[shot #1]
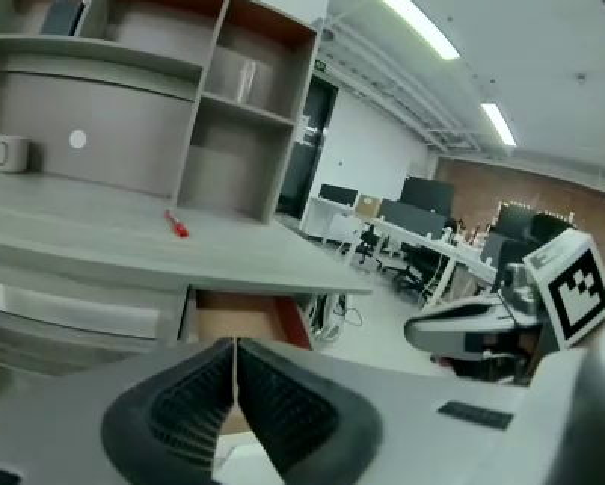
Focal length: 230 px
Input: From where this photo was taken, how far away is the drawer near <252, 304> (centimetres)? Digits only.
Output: 40.2
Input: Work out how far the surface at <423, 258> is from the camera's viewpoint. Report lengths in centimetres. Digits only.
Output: 285.0
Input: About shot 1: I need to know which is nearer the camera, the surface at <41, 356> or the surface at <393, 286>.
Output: surface at <41, 356>
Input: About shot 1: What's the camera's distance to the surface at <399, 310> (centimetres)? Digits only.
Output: 246.0
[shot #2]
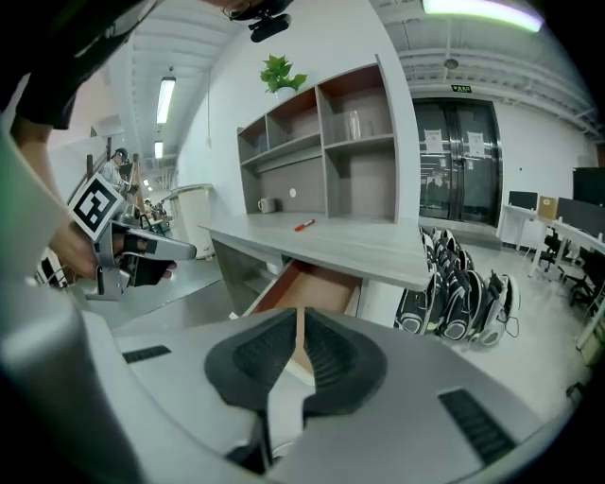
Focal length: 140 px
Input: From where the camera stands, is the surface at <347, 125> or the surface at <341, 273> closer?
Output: surface at <341, 273>
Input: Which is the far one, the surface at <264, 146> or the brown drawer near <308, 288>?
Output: surface at <264, 146>
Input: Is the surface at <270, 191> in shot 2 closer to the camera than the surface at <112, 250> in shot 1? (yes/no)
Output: no
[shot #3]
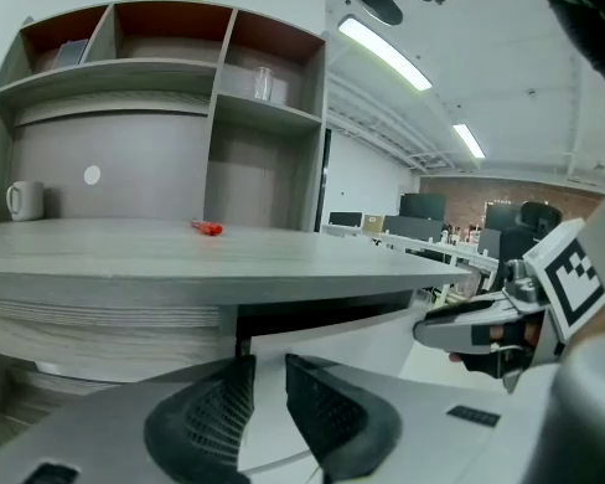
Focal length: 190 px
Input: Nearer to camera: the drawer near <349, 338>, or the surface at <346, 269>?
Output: surface at <346, 269>
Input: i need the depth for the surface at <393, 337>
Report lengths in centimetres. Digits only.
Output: 15.2
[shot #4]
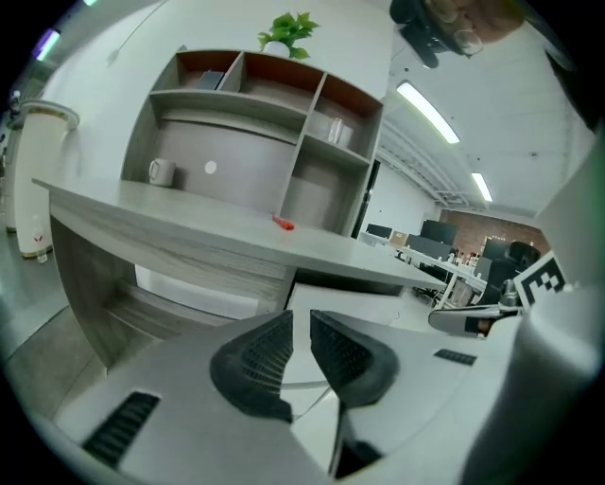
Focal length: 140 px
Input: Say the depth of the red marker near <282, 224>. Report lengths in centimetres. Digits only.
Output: 24.6
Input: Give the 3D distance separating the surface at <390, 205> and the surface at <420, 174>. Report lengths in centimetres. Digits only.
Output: 122.8
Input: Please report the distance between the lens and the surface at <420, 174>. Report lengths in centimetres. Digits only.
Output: 294.9
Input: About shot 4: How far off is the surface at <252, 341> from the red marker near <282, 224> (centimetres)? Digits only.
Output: 19.9
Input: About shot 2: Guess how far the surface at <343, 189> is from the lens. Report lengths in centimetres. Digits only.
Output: 59.8
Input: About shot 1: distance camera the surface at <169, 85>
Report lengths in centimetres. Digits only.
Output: 43.6
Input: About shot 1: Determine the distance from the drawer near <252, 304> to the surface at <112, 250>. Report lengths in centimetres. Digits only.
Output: 26.3
